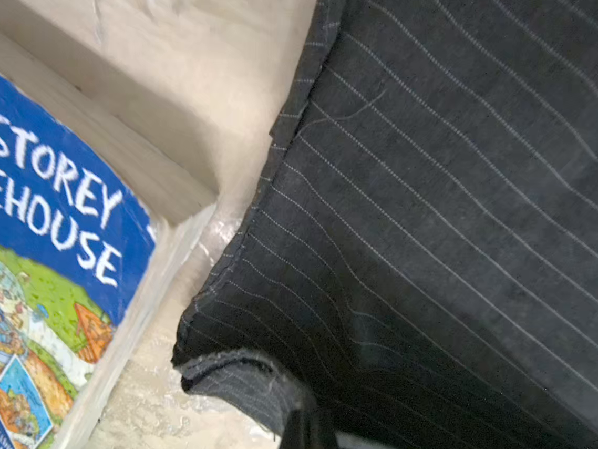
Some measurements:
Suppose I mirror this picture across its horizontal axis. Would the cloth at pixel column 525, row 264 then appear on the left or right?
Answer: right
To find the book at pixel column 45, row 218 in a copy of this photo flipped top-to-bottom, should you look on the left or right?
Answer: left
